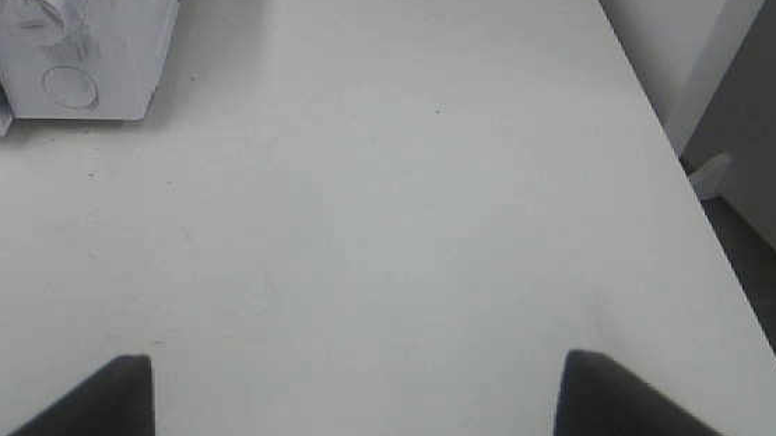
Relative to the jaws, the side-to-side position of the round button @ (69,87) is 19.1 cm to the left.
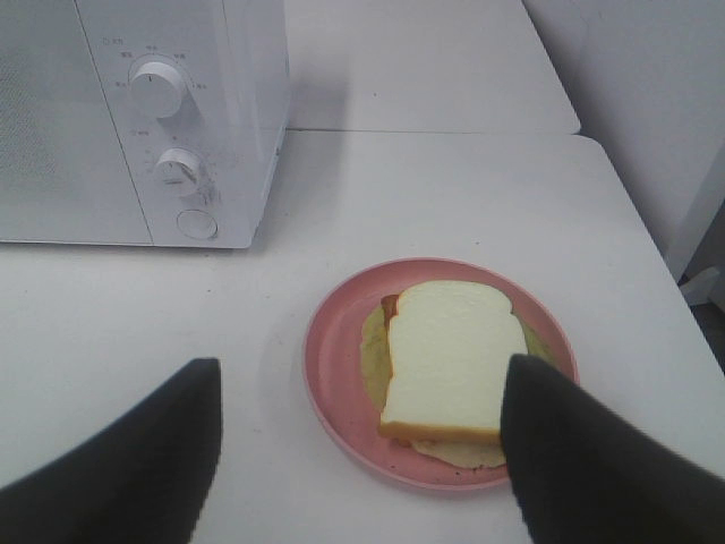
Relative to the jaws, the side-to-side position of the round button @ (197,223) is 14.2 cm to the left.
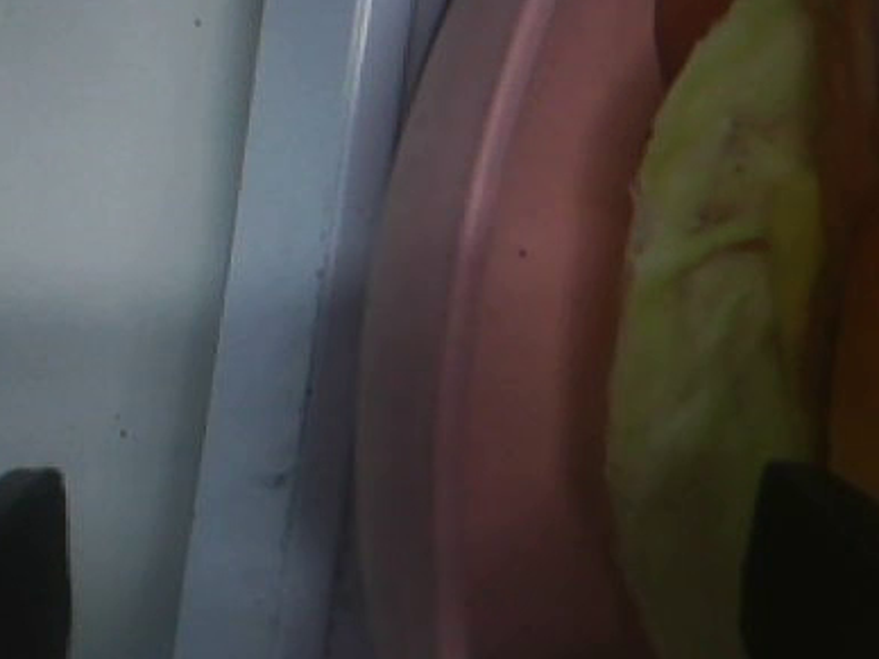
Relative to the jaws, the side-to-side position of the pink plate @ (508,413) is 1.3 cm to the right.
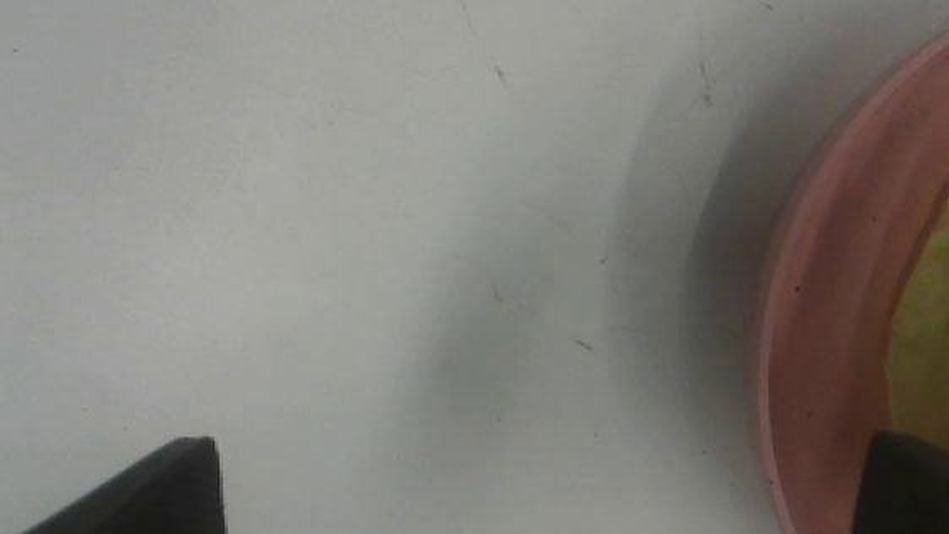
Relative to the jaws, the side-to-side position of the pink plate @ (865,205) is 9.8 cm to the right.
